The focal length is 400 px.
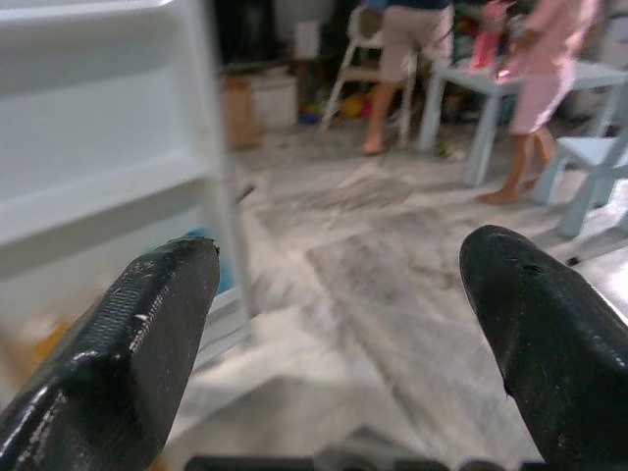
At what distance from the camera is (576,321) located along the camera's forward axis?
2.47 inches

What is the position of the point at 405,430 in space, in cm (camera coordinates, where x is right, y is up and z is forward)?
(19.7, -44.3, 89.5)

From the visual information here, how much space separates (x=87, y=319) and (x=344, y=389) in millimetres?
993

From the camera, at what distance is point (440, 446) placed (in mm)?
865

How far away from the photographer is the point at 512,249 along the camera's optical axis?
84 millimetres

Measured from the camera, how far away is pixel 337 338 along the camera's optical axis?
3.626ft

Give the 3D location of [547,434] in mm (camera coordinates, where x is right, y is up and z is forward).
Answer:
(40, -35, 70)

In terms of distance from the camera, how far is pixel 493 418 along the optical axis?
2.997ft

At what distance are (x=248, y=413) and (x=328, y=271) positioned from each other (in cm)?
53.7

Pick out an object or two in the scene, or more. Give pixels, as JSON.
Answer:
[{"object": "pale blue table", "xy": [510, 92]}]

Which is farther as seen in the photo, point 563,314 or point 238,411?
point 238,411

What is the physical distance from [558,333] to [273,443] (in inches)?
37.14

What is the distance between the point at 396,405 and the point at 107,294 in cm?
97.1

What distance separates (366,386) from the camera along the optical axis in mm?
980

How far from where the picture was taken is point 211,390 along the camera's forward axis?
0.99 m

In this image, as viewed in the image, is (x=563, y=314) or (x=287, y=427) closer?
(x=563, y=314)

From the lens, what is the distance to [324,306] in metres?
1.21
